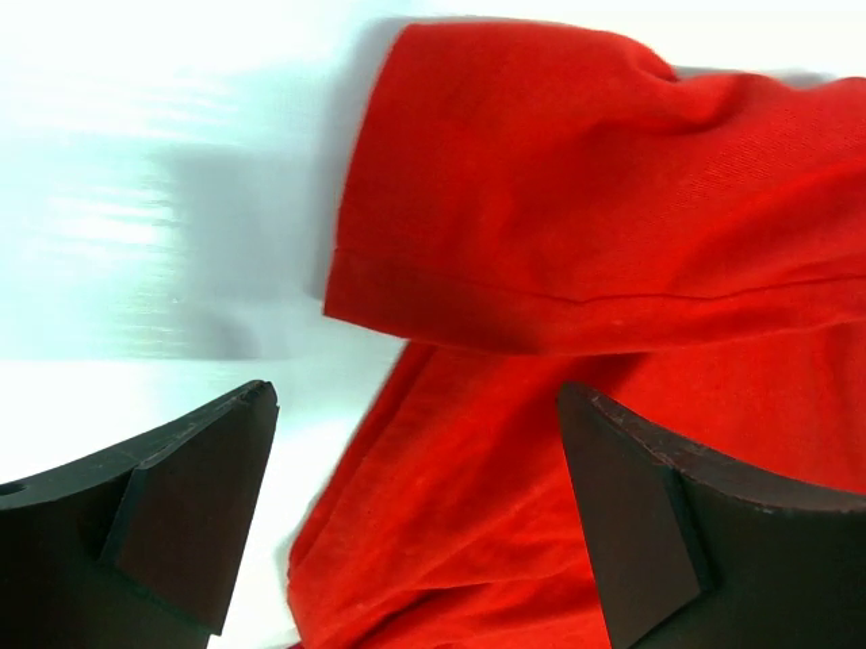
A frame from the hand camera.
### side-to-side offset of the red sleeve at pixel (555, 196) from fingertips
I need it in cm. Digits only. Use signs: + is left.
-3.7

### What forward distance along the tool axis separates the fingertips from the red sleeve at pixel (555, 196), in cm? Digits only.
3.3

